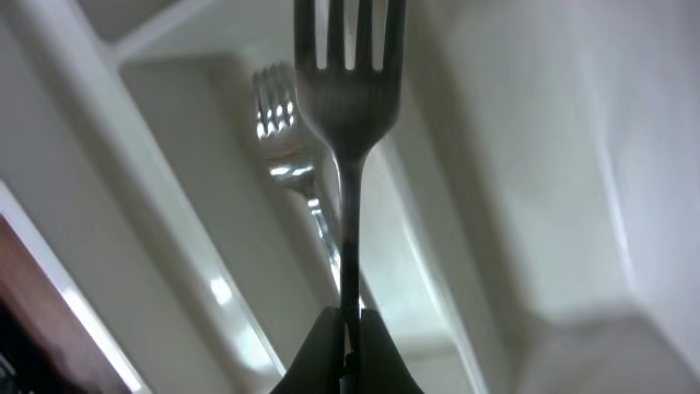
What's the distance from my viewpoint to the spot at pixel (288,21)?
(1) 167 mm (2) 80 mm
(1) 167 mm
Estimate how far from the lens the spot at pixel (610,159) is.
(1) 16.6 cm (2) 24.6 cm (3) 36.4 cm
(1) 16.6 cm
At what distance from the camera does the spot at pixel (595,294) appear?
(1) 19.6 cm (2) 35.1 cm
(1) 19.6 cm
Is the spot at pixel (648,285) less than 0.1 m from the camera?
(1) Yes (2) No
(2) No
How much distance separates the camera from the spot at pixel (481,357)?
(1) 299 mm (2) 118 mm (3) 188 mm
(3) 188 mm
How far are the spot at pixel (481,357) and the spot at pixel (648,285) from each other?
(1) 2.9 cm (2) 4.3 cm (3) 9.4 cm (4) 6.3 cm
(3) 9.4 cm
